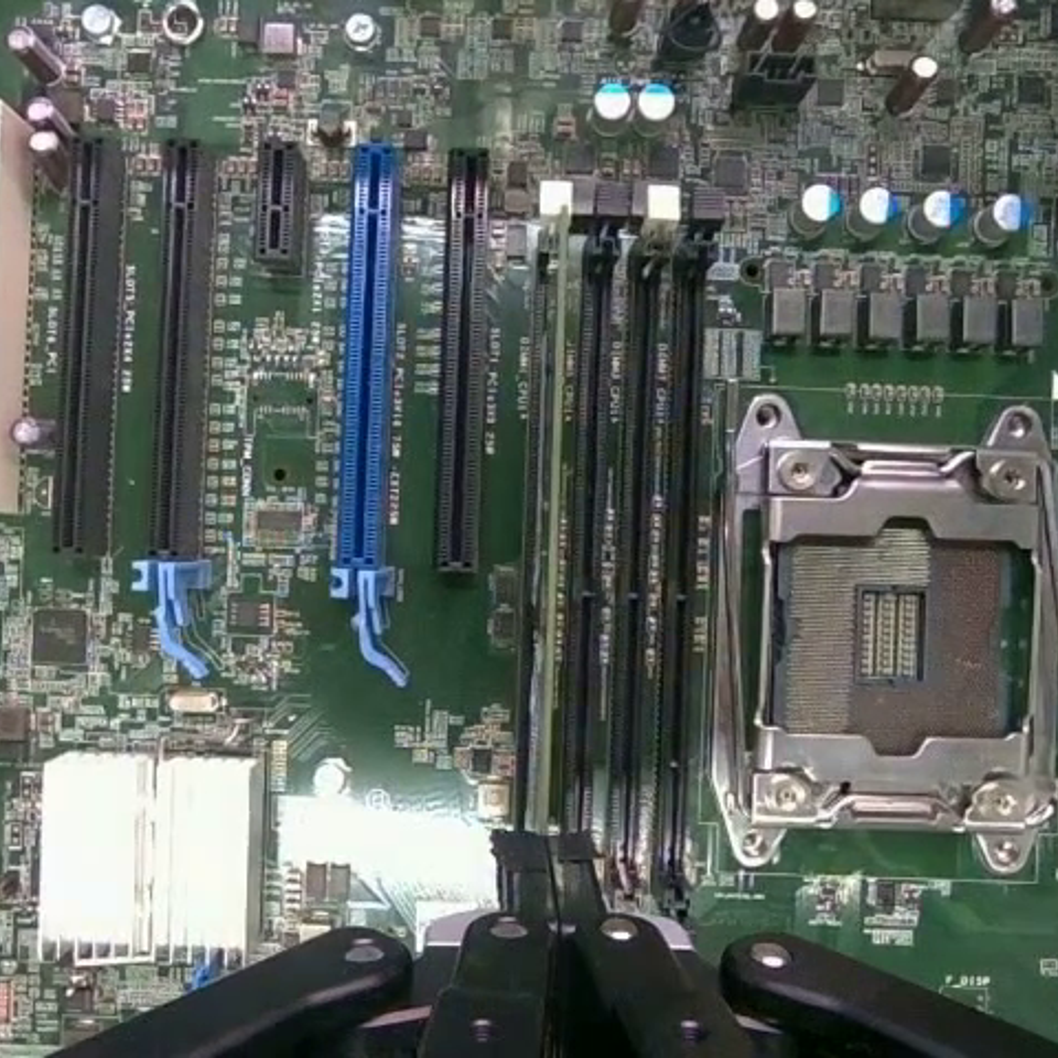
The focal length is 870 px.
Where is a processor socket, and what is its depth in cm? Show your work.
Position in the image: (893, 673)
Edge pixels: (888, 827), (904, 446)
Size in the image = sqrt((904 - 888)^2 + (827 - 446)^2) = 381 px
True size ≈ 8.3 cm
Distance = focal length * true size / size in the image = 870 * 8.3 / 381 = 19.0 cm
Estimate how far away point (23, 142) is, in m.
0.18
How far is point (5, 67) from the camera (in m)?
0.19
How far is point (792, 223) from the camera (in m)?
0.19
